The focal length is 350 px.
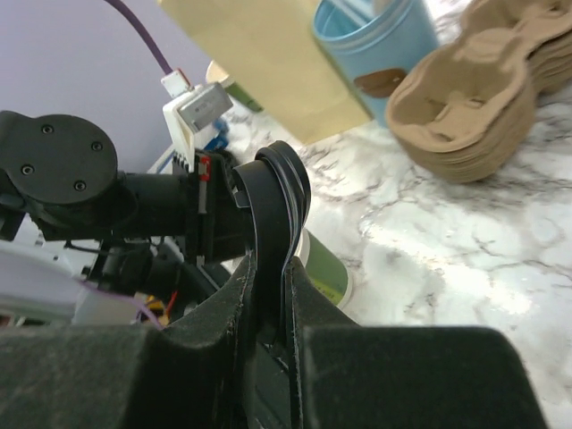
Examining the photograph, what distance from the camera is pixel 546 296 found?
11.26 inches

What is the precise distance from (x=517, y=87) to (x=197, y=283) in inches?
18.45

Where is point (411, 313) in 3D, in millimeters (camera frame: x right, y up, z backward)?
(122, -96, -346)

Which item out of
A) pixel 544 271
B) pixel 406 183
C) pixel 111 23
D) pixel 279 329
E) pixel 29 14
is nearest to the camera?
pixel 279 329

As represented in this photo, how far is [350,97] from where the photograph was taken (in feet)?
1.452

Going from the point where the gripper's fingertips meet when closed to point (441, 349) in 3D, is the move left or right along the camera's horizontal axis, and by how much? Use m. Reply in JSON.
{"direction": "right", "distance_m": 0.020}

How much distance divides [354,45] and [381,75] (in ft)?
0.153

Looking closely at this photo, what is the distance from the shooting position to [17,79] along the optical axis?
58.5cm

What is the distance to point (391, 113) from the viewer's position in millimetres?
333

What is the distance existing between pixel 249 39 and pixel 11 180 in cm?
26.6

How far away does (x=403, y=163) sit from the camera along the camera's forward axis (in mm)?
419

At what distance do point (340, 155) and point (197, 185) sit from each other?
250 mm

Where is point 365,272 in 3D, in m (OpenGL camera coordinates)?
(0.087, -0.062, -0.393)

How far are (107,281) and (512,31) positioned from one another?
0.536 metres

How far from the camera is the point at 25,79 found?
592 mm

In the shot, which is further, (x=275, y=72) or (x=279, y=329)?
(x=275, y=72)

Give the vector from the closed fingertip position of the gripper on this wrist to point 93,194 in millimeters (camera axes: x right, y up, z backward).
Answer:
(-110, 33, -58)

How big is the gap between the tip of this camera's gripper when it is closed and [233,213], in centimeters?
19.2

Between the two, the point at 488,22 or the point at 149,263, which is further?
the point at 149,263

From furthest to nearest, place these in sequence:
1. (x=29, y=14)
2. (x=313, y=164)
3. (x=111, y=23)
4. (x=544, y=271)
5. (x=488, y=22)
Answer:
(x=111, y=23), (x=29, y=14), (x=313, y=164), (x=488, y=22), (x=544, y=271)

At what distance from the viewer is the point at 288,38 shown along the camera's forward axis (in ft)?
1.216

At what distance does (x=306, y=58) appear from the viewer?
39.2 centimetres

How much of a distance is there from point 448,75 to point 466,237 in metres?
0.157

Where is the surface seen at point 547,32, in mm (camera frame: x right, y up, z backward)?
(206, 146, -275)

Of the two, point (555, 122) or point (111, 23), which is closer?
point (555, 122)

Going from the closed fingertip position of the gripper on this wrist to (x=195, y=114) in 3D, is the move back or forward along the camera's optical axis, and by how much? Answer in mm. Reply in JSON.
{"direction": "forward", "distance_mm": 128}

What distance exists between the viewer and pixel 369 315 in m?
0.370
